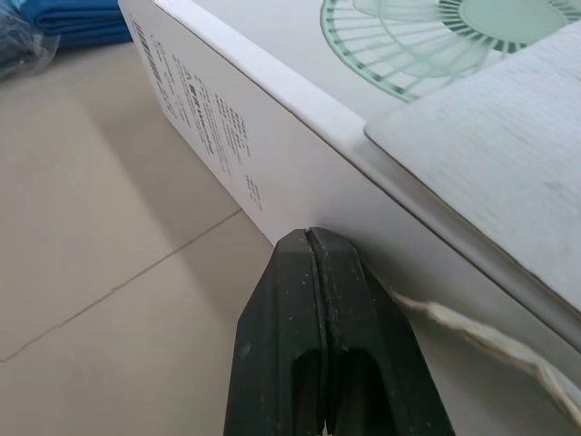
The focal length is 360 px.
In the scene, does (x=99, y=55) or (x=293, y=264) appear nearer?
(x=293, y=264)

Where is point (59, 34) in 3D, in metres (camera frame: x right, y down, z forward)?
(-0.152, -0.122, 0.232)

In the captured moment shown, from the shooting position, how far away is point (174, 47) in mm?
129

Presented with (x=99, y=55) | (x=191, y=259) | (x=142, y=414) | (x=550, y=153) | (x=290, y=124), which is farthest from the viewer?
(x=99, y=55)

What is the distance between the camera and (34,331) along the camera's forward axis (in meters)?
0.133

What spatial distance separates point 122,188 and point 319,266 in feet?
0.450

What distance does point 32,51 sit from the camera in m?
0.236

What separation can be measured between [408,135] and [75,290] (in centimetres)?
14.1

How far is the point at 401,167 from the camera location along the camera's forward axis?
6.3 centimetres

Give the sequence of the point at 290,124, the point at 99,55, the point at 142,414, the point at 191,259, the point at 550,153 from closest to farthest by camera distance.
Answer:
the point at 550,153, the point at 290,124, the point at 142,414, the point at 191,259, the point at 99,55

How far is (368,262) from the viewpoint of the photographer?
0.267ft

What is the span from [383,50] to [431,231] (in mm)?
55

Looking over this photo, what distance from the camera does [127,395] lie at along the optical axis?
0.116 metres

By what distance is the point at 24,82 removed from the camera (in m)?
0.249

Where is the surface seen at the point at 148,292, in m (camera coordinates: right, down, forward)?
(-0.056, 0.029, 0.140)

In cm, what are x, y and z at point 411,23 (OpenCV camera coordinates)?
(3.4, -5.5, 9.9)

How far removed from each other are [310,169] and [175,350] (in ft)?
0.274

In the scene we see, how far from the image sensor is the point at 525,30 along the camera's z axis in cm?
9.3

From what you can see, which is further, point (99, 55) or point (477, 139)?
point (99, 55)

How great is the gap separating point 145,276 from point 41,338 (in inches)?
1.65

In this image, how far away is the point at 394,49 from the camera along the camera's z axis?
9.2cm

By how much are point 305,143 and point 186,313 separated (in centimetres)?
8.5
